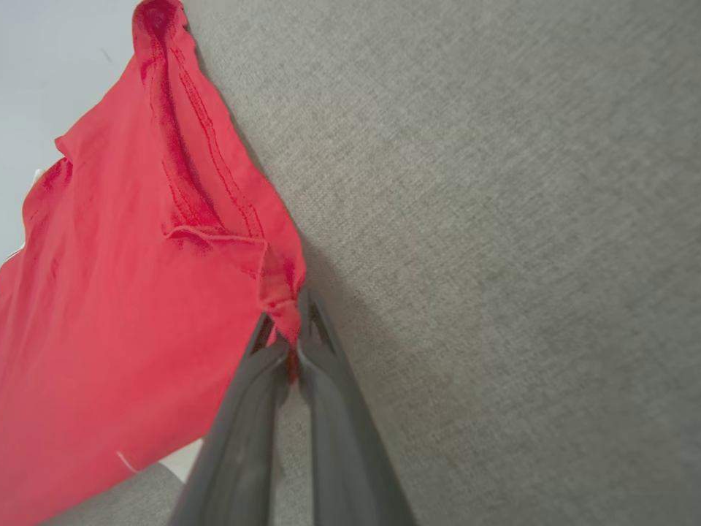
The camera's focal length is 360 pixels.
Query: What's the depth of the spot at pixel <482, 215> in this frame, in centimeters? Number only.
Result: 11.4
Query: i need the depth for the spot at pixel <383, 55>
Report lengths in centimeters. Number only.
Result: 15.4
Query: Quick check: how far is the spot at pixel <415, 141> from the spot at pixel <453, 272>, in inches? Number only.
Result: 2.0
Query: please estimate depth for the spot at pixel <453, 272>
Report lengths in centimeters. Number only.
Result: 11.4
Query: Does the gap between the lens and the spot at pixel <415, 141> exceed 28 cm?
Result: nope
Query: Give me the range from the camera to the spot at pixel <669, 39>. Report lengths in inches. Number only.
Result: 4.1
